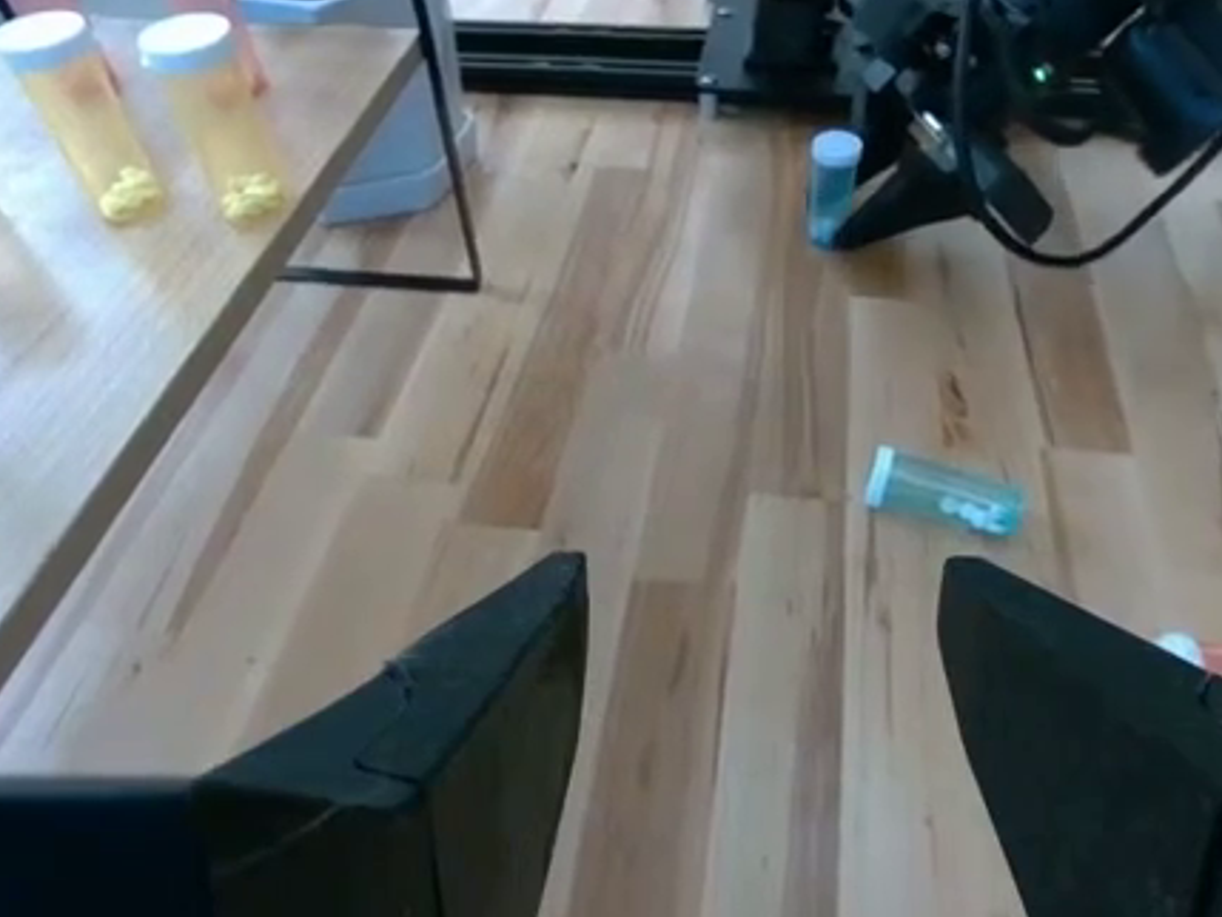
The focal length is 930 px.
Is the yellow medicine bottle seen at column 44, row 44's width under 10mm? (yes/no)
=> no
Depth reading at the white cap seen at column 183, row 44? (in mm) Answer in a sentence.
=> The picture puts the white cap seen at column 183, row 44 at a depth of 270mm.
